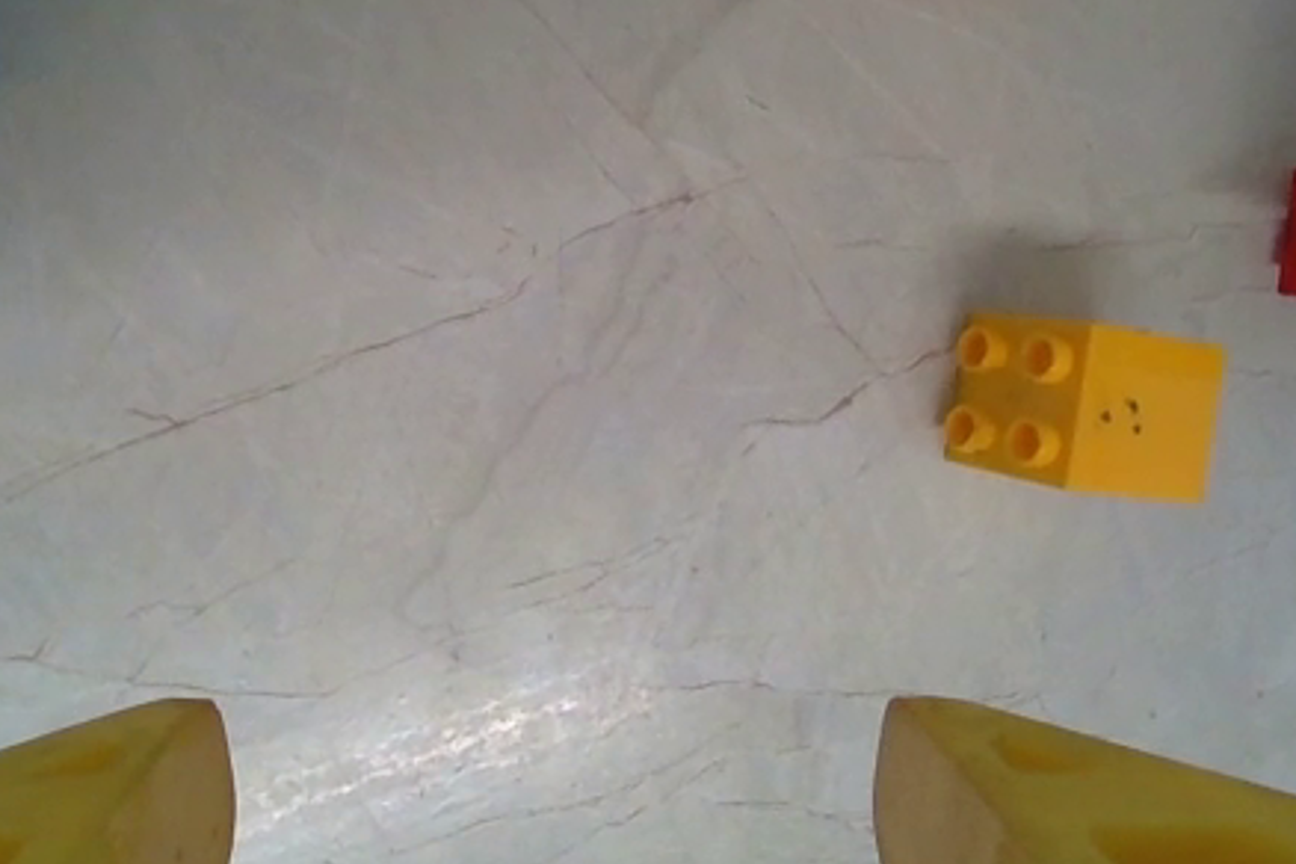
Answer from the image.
Question: What depth would a depth sensor at the camera report for the yellow lego located at (x=1075, y=406)?
Answer: The depth is 213 millimetres.

Question: I'd like to know the width of the yellow lego located at (x=1075, y=406).
Answer: 31 millimetres, roughly.

Question: What would the yellow lego located at (x=1075, y=406) measure tip to tip?
Answer: About 49 millimetres, I think.

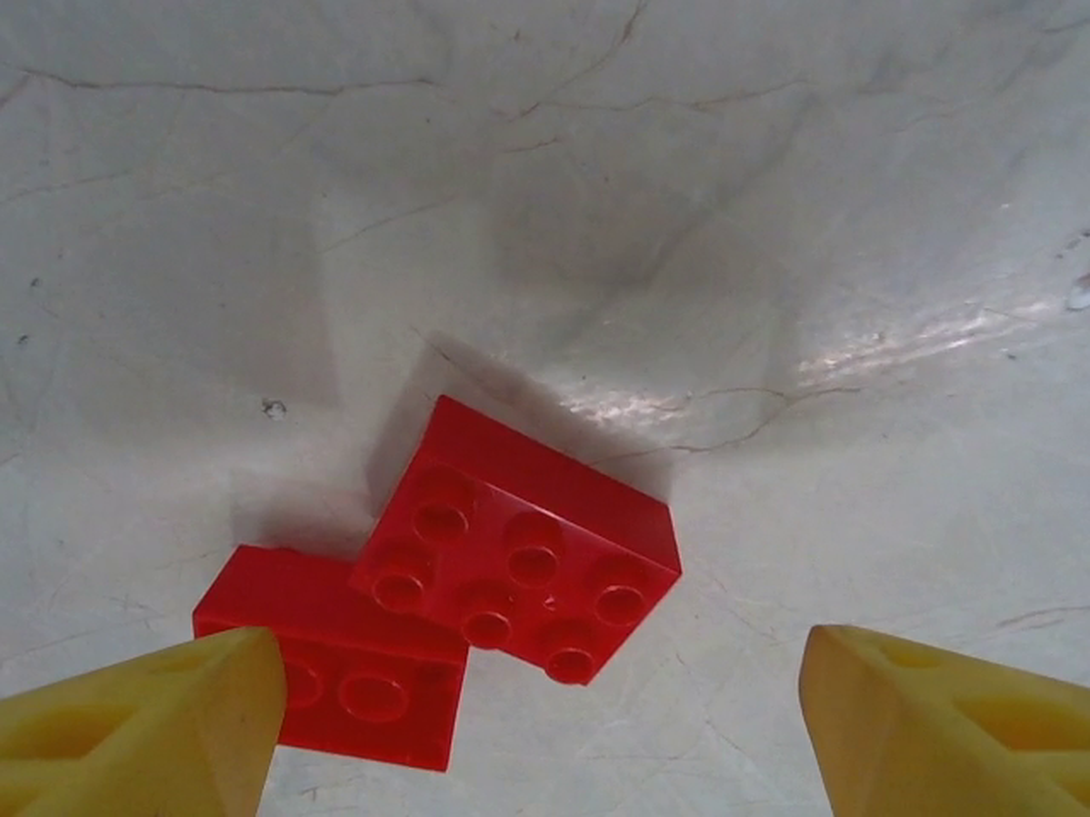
Question: What depth would a depth sensor at the camera report for the small red plastic studded brick located at (x=504, y=540)?
Answer: The depth is 106 millimetres.

Question: I'd like to know the width of the small red plastic studded brick located at (x=504, y=540).
Answer: 46 millimetres, roughly.

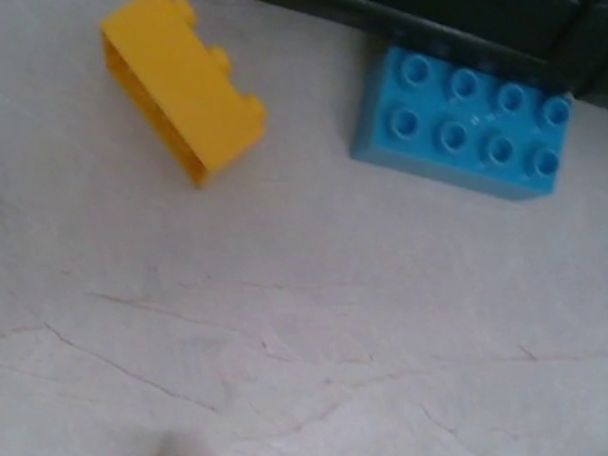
Question: What depth would a depth sensor at the camera report for the yellow lego located at (x=178, y=78)?
Answer: The depth is 156 millimetres.

